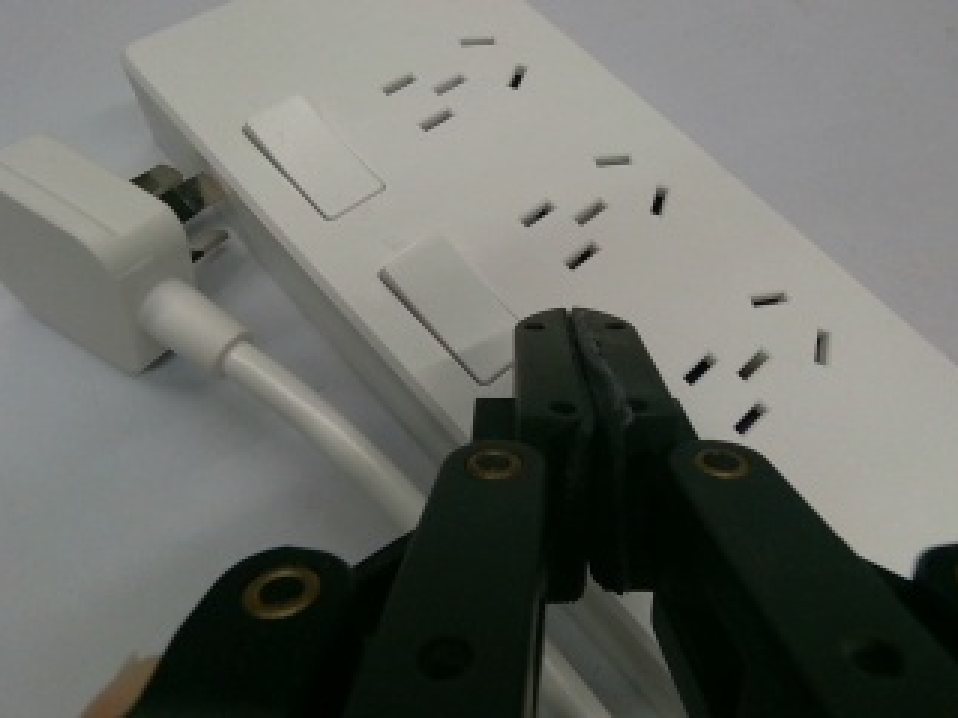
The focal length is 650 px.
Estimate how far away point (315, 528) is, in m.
0.12
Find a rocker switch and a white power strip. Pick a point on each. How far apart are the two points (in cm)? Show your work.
Rocker switch: pixel (450, 303), depth ≈ 11.7 cm
White power strip: pixel (788, 255), depth ≈ 13.2 cm
Difference across the image ≈ 6.8 cm
Depth difference = 13.2 − 11.7 = 1.5 cm
Total distance = √(difference across the image² + depth difference²) = √(6.8² + 1.5²) = 7.0 cm
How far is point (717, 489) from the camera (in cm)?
6.9
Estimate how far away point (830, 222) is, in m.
0.17
